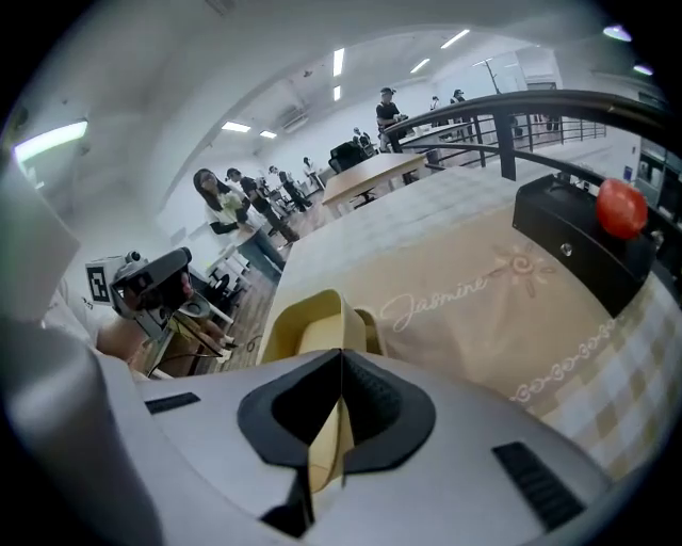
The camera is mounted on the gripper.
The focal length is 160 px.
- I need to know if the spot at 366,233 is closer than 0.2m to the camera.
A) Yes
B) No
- B
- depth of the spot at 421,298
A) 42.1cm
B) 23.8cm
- B
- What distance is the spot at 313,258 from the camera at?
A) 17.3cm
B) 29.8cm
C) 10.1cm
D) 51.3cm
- D
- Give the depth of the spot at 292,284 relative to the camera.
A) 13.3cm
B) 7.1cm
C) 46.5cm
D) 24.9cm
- C
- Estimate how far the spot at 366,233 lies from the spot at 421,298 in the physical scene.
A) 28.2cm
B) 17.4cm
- A
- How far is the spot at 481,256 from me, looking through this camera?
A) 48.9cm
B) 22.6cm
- B
